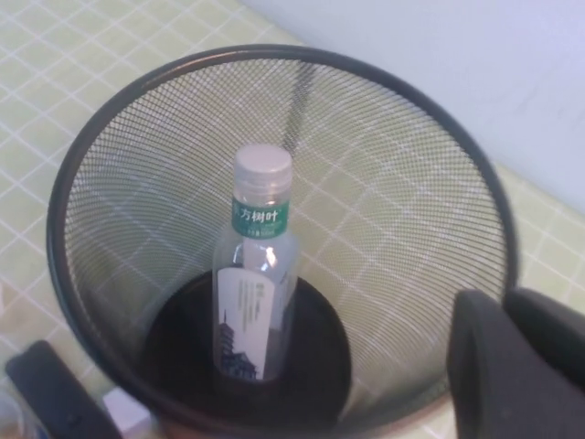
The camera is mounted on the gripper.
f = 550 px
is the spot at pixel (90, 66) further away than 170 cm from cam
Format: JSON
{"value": false}
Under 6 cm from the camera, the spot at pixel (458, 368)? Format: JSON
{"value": false}
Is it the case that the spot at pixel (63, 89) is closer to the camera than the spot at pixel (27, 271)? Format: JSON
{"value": false}
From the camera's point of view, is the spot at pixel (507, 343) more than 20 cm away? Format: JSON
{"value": false}
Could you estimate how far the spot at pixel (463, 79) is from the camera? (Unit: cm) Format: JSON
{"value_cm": 71.3}
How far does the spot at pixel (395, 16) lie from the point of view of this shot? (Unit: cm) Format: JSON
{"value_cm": 70.1}
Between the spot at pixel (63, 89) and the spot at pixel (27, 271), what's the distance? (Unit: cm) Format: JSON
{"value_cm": 29.2}
